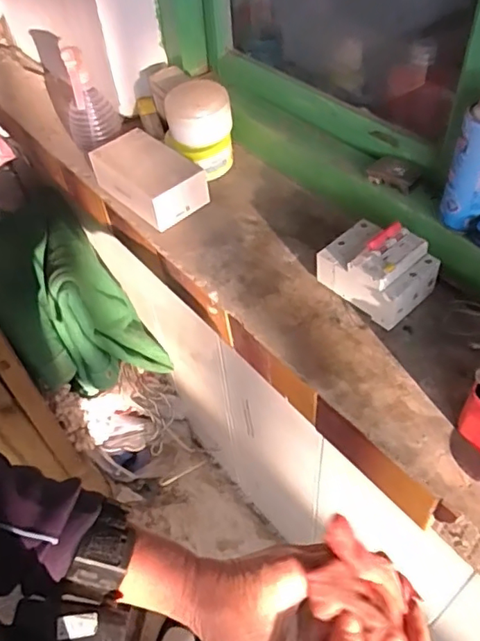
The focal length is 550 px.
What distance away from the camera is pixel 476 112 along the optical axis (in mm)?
511

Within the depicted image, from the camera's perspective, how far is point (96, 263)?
1.127 m

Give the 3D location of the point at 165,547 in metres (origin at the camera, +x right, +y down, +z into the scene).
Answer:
(-0.051, 0.156, 0.378)

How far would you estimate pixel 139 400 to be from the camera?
52.66 inches

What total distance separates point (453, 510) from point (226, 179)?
0.541m

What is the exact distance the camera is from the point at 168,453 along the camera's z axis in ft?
4.585

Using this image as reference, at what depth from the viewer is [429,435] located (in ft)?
1.700

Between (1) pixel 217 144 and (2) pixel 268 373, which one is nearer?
(2) pixel 268 373

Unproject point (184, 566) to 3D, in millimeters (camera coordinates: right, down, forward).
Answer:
(-37, 166, 372)

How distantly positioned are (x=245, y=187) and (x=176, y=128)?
0.416 ft

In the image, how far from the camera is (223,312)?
653mm

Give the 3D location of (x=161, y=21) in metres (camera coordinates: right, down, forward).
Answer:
(-0.129, -0.494, 0.894)

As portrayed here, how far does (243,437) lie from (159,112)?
815 mm

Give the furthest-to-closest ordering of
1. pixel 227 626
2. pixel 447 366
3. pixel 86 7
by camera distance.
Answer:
pixel 86 7 → pixel 447 366 → pixel 227 626

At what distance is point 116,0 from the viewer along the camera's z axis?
0.765m

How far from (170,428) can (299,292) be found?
0.840 m

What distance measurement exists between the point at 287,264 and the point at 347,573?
40.8cm

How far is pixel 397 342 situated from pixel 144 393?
2.832 feet

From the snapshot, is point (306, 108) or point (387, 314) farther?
point (306, 108)

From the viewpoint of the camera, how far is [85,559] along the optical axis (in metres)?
0.353

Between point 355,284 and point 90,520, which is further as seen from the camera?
point 355,284

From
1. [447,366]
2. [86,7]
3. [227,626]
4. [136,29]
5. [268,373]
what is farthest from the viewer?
[86,7]

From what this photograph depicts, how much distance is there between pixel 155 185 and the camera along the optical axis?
0.715 metres
